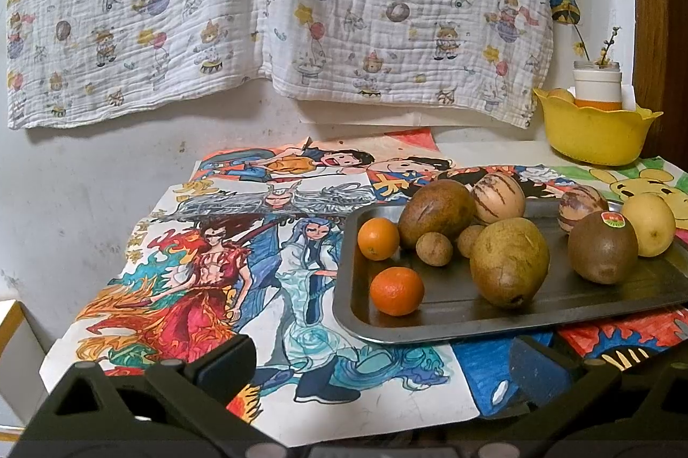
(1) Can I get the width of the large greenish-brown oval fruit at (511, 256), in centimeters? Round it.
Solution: 5
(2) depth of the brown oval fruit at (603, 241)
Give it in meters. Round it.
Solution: 0.25
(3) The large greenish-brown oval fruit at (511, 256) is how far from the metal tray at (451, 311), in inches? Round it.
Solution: 2
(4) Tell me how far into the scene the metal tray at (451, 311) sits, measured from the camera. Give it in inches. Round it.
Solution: 10
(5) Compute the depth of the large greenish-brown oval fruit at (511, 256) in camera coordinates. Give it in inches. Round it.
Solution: 9
